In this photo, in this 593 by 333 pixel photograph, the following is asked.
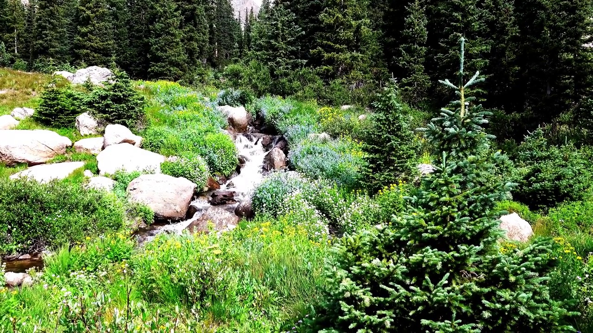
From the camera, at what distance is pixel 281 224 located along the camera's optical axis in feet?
26.2

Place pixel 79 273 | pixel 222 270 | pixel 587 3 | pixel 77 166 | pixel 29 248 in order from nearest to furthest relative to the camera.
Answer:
pixel 222 270
pixel 79 273
pixel 29 248
pixel 77 166
pixel 587 3

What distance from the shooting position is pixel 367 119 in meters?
16.9

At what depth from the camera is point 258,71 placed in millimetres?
22188

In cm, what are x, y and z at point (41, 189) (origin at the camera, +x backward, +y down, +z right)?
(-784, 58, -630)

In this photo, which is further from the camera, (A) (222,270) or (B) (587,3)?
(B) (587,3)

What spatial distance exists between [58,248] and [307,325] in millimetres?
6517

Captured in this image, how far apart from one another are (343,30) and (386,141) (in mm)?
16600

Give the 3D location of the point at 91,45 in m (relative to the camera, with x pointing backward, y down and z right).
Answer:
(-34.78, -13.28, -22.41)

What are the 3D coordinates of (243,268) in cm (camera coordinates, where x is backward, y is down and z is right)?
(-517, 166, -86)

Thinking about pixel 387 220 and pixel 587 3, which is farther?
pixel 587 3

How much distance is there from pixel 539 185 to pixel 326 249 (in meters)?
6.98

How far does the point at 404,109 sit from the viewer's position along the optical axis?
19.2 metres

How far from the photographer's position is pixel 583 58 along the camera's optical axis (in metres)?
13.9

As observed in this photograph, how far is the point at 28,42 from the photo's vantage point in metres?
44.5

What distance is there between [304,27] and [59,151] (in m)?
21.2

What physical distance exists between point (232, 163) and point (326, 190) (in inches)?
234

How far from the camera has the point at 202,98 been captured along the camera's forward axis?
1975 centimetres

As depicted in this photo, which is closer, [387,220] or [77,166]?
[387,220]

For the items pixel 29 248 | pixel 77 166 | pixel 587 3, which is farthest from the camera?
pixel 587 3

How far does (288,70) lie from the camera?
22875 mm

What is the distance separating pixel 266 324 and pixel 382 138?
6457 mm

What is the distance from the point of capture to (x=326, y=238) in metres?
7.37
